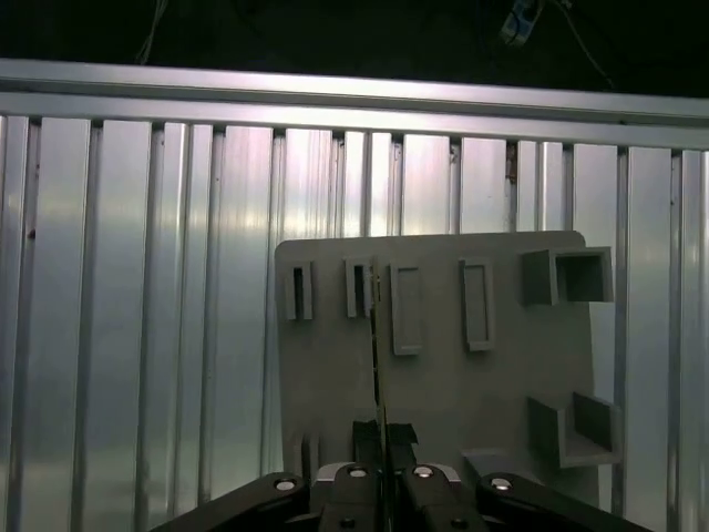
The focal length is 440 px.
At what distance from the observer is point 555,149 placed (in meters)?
0.301

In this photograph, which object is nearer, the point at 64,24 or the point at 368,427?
the point at 368,427

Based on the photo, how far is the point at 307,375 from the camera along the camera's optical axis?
0.280m

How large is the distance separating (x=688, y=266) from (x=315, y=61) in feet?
3.294

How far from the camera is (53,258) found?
0.282 m

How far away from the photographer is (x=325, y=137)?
295 millimetres

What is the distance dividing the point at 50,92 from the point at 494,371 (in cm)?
34.4

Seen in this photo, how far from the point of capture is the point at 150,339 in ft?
0.930

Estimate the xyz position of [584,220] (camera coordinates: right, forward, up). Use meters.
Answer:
(0.160, 0.302, 0.036)

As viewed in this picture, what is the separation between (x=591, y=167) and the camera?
0.303 meters

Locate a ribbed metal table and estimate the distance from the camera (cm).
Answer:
(133, 310), 28.3 cm

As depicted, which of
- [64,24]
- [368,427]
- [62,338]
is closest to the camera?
[368,427]

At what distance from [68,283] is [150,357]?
7.2 cm

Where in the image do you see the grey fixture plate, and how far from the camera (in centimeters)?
[443,389], 28.2 centimeters

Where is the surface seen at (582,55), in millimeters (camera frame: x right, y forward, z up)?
(602, 1138, 568)

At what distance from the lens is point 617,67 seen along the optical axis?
1143 mm

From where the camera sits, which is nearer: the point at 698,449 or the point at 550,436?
the point at 550,436

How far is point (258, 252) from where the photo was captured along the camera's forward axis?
0.289 m

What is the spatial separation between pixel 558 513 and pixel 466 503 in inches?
0.79
